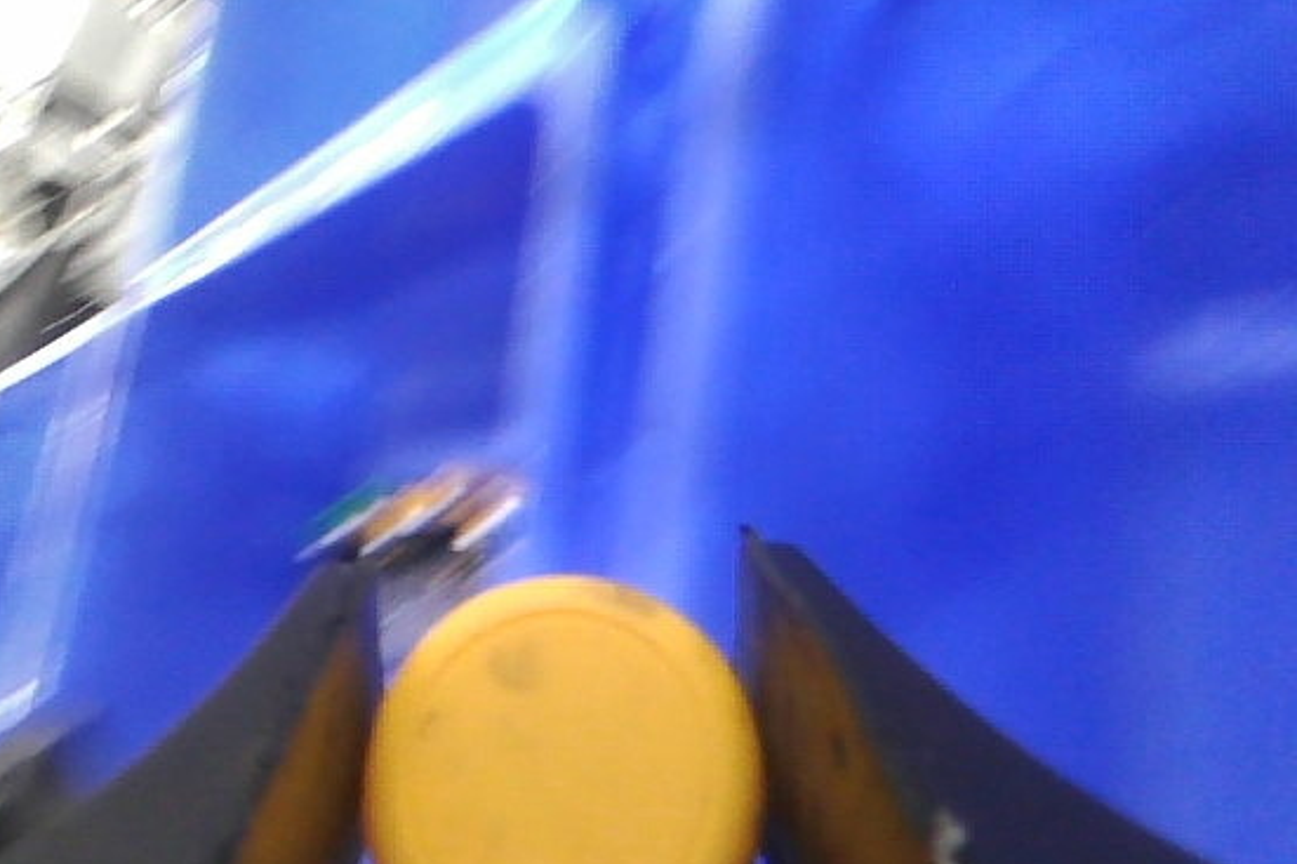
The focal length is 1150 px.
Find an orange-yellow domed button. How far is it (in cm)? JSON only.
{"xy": [561, 768], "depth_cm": 10.2}
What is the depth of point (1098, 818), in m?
0.070
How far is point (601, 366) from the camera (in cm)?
26.6
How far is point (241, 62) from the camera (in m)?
0.650
